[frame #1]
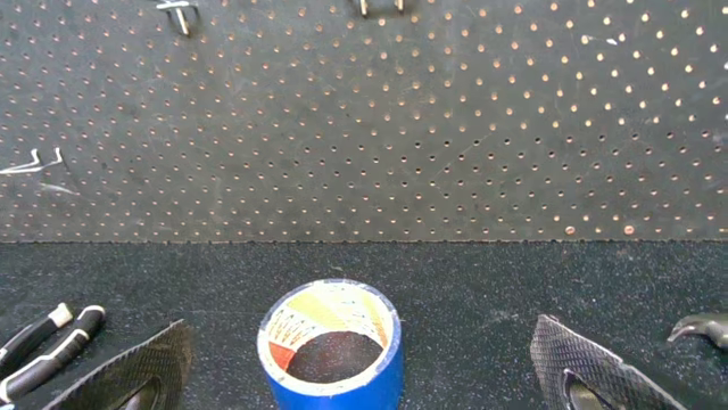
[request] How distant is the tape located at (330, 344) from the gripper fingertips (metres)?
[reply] I'd put it at 0.197 meters.
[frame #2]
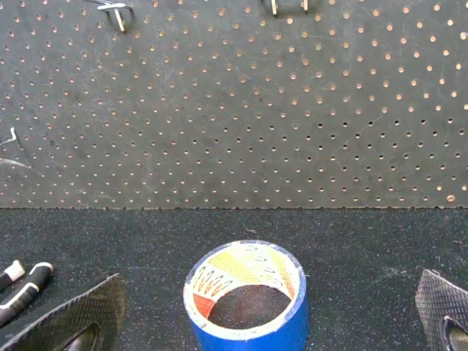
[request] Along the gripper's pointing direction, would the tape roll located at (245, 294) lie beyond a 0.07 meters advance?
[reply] Yes
